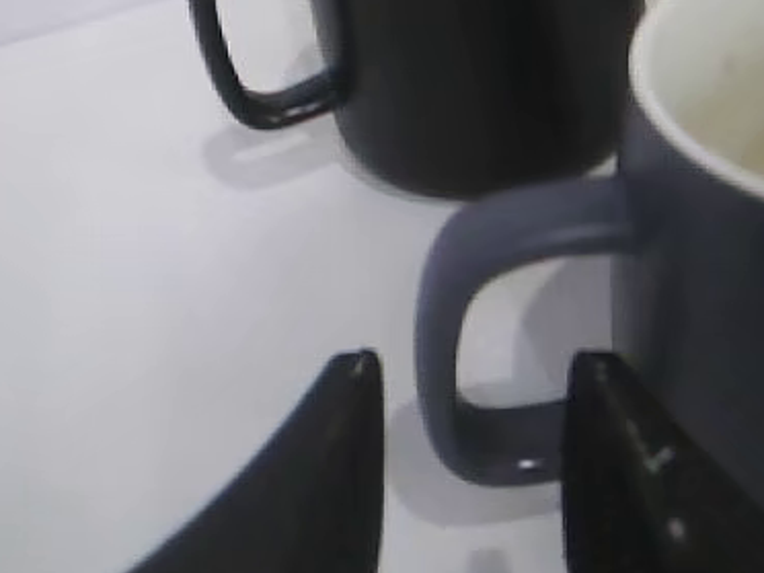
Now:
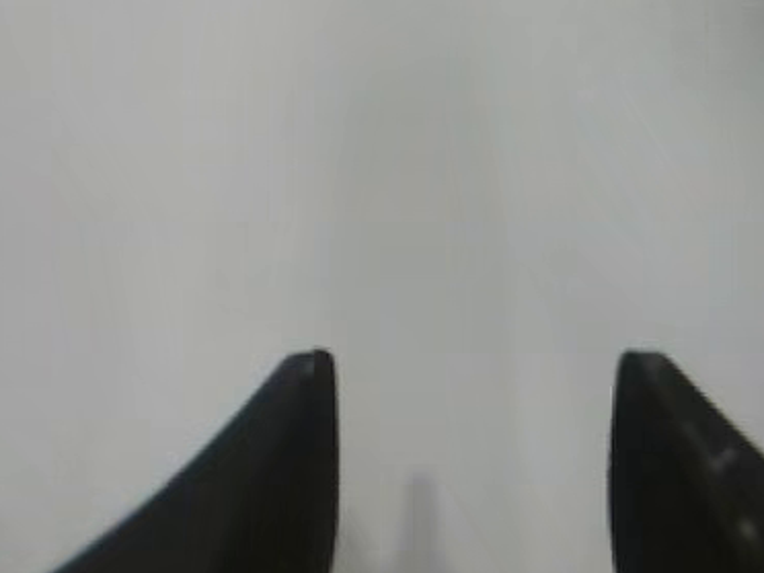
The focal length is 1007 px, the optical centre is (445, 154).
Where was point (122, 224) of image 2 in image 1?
out of view
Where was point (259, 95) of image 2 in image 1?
out of view
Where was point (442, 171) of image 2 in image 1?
out of view
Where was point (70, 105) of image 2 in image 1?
out of view
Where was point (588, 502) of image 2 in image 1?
out of view
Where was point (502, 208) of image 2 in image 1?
out of view
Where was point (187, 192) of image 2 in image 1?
out of view
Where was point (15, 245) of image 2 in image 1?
out of view
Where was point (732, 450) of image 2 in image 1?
on the gripper
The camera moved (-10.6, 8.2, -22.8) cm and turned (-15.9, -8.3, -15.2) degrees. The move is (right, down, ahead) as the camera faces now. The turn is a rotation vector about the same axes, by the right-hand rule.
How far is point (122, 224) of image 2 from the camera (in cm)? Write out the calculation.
Match in image 1: out of view, so can't triangulate
Depth ≈ 37.0 cm
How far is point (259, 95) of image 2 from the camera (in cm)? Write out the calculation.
Match in image 1: out of view, so can't triangulate
Depth ≈ 40.8 cm
